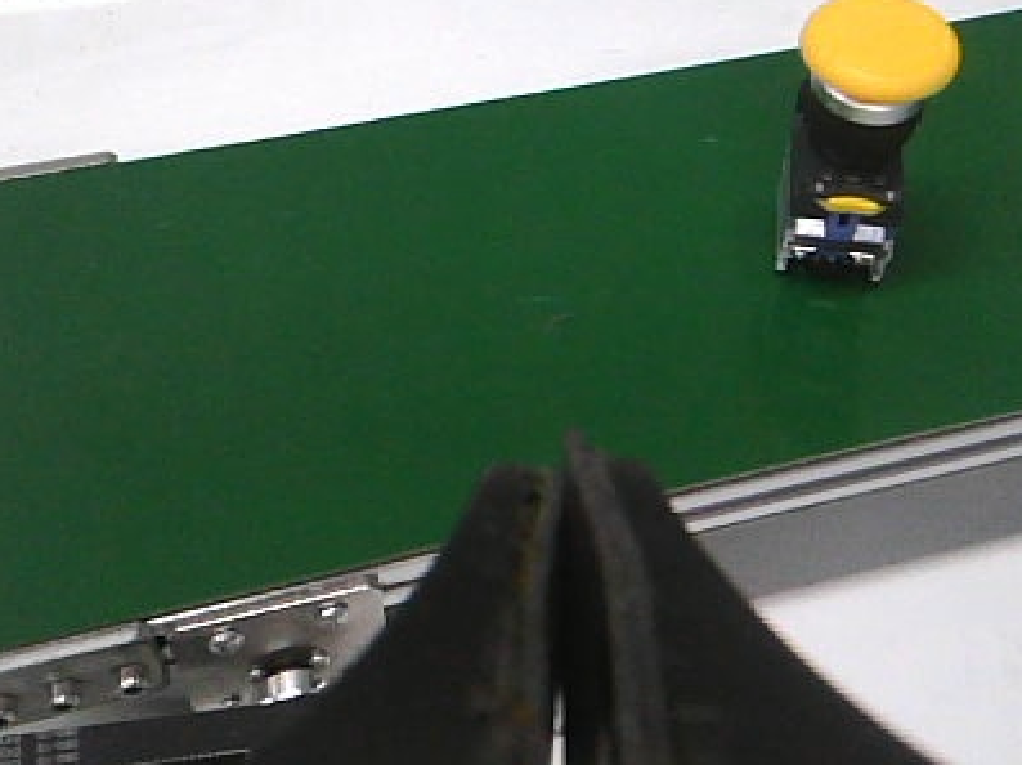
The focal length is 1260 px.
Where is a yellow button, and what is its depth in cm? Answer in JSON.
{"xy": [876, 45], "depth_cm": 30.3}
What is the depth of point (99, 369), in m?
0.332
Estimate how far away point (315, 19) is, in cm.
52.9
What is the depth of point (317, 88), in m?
0.502
